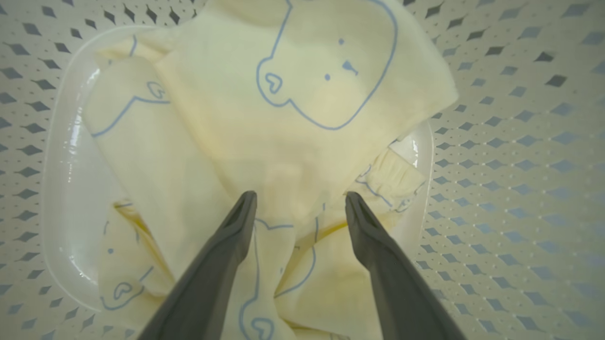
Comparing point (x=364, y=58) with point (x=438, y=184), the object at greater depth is point (x=438, y=184).
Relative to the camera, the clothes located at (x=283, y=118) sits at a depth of 12.8 cm.
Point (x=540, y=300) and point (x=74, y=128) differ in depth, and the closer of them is point (x=540, y=300).
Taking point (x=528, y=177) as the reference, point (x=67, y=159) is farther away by 2.1 cm.
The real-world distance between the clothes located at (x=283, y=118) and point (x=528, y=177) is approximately 13.4 cm.
